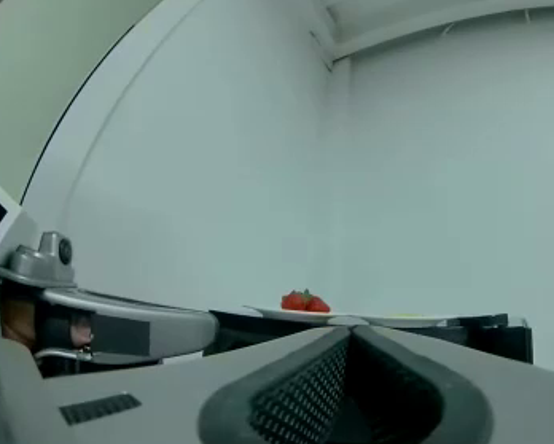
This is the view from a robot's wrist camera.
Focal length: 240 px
strawberries (x, y)	[304, 304]
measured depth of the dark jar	Not in this picture.
